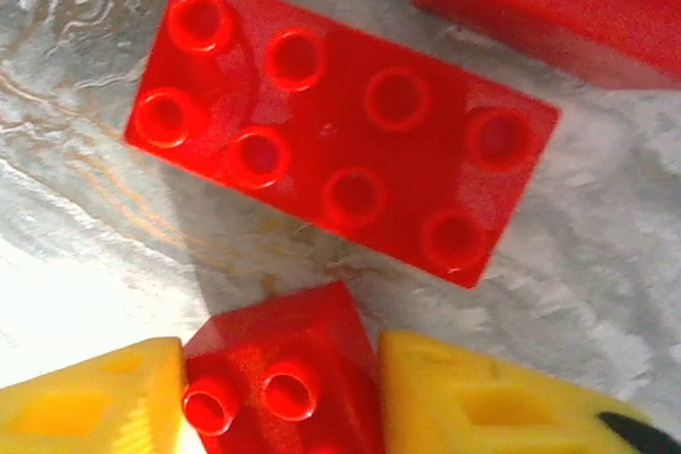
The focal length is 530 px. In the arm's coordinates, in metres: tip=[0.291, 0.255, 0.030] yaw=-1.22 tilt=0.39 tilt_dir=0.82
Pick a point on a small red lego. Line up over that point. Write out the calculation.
Small red lego: at (280, 398)
Going straight down, the gripper lands at: (281, 359)
Offset right in the picture ~ 0.002 m
Offset up in the picture ~ -0.001 m
Picture right, in the arm's axes = (cos(yaw), sin(yaw)) = (cos(-1.22), sin(-1.22)) = (0.344, -0.939)
Picture up, in the arm's axes = (-sin(yaw), cos(yaw)) = (0.939, 0.344)
Move = offset right * picture right + offset up * picture up = 0.002 * (0.344, -0.939) + (-0.001) * (0.939, 0.344) = (0.000, -0.002) m
Target = tip + move = (0.291, 0.255) + (0.000, -0.002) = (0.291, 0.253) m
Distance to move = sqrt(0.000**2 + (-0.002)**2) = 0.002 m
Lined up to begin with (within 0.02 m)? 0.002 < 0.02, so yes
